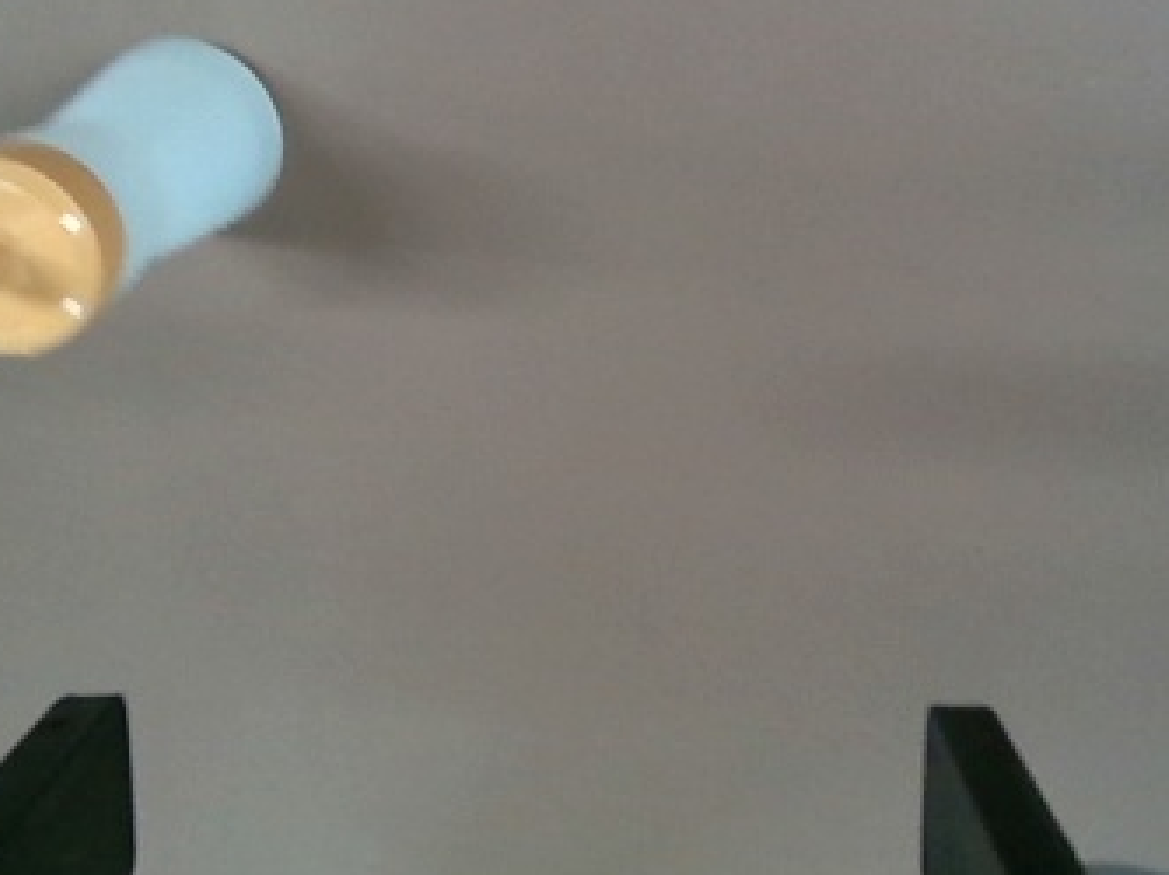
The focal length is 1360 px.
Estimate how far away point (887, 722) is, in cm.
56.0
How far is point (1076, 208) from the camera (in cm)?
49.4
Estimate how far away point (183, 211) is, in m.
0.412
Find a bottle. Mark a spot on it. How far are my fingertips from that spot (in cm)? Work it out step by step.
Where the fingertips would meet: at (539, 733), depth ≈ 16.4 cm
Bottle: at (40, 225), depth ≈ 34.4 cm
Forward = object depth - fingertip depth = 34.4 - 16.4 = 18.0 cm
Right of the fingertips ≈ -13.9 cm
Down from the fingertips ≈ -6.4 cm
Straight-line distance = √(forward² + right² + down²) = √(18.0² + (-13.9)² + (-6.4)²) = 23.6 cm
